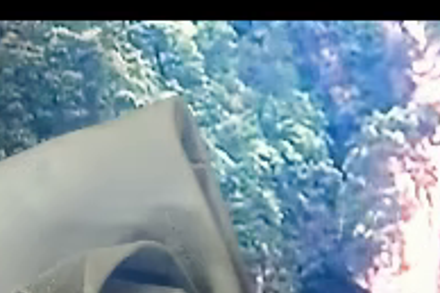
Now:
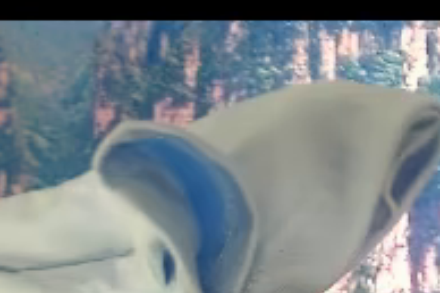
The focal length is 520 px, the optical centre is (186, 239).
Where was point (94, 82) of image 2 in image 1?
out of view
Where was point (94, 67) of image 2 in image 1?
out of view
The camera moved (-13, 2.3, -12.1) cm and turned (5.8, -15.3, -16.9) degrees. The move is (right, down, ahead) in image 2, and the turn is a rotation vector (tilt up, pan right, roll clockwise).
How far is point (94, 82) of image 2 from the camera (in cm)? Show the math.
Match in image 1: out of view, so can't triangulate
Depth ≈ 53.5 cm
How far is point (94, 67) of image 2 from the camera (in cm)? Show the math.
Match in image 1: out of view, so can't triangulate
Depth ≈ 53.6 cm
